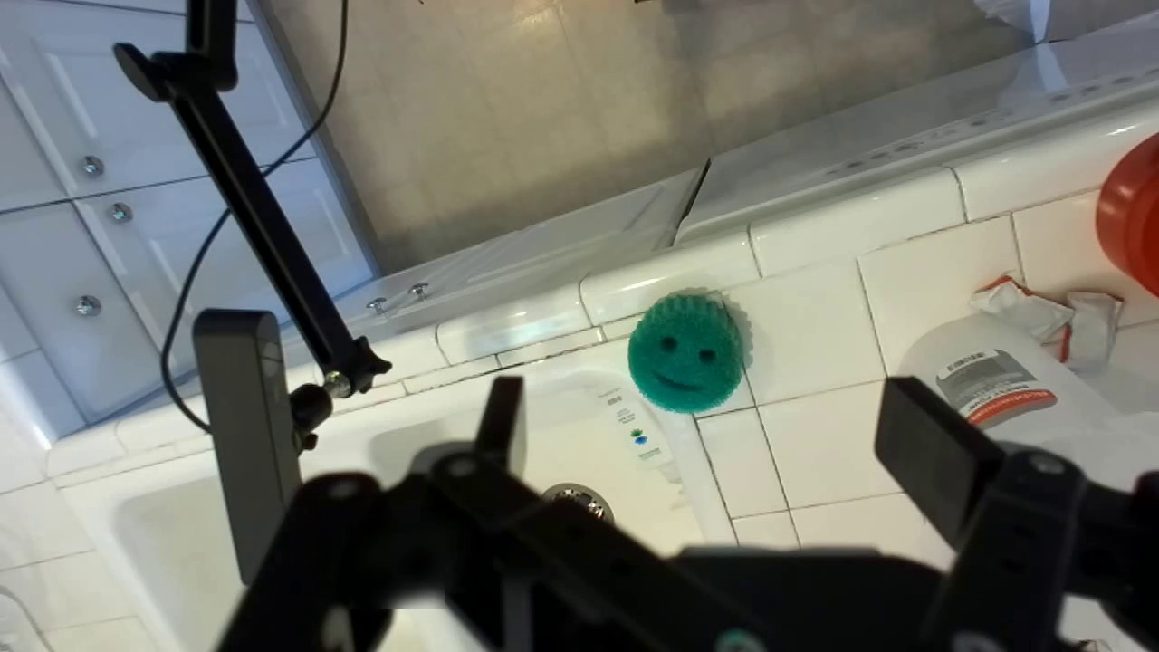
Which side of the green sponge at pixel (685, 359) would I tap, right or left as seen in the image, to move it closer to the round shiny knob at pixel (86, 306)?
right
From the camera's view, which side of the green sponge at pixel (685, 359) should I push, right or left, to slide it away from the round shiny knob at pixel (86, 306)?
left
